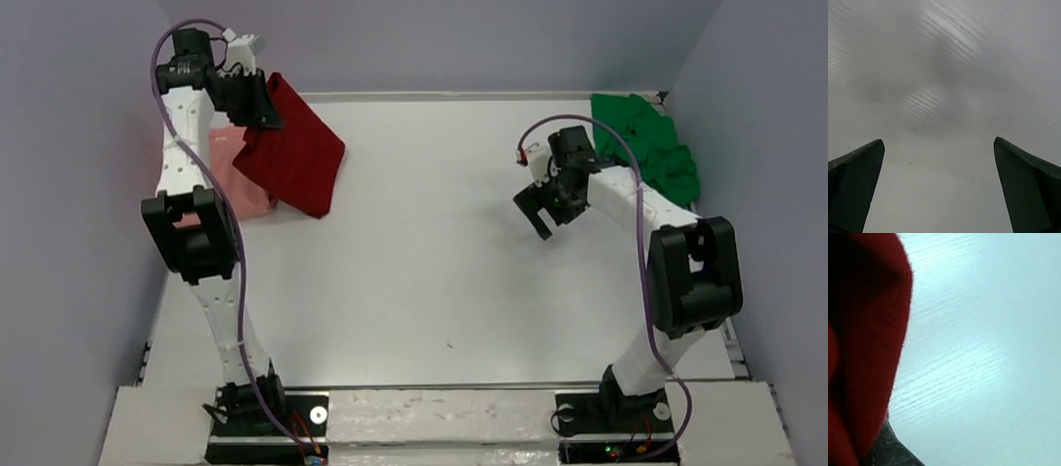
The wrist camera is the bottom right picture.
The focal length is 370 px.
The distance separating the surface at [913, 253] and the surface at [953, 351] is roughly 107 mm.
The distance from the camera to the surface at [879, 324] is 104 mm.
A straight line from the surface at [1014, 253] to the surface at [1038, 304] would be 67 mm long.
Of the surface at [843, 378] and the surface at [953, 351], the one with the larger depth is the surface at [953, 351].
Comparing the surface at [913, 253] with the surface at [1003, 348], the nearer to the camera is the surface at [913, 253].
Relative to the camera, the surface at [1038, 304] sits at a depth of 448 mm.
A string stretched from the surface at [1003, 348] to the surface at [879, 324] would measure 333 mm.
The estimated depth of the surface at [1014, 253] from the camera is 423 mm.
